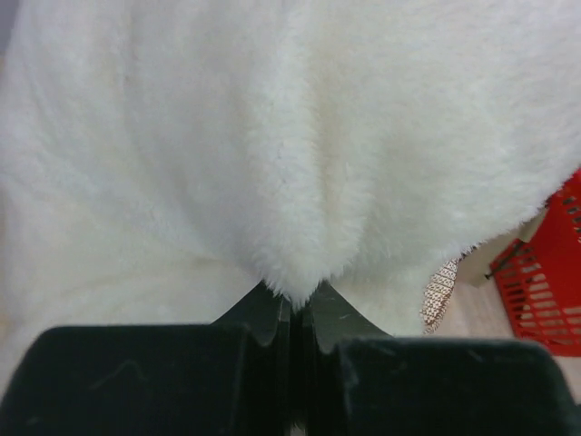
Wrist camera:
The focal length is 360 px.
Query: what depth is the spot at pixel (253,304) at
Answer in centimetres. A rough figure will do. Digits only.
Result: 9
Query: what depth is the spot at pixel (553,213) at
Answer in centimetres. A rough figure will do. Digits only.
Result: 56
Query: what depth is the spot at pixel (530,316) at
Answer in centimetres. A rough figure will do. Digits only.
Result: 61
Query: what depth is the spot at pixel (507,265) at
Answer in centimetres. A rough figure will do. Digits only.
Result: 65
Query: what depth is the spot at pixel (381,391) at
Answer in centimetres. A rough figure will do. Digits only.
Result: 3
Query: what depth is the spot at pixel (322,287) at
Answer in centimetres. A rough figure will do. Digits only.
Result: 10
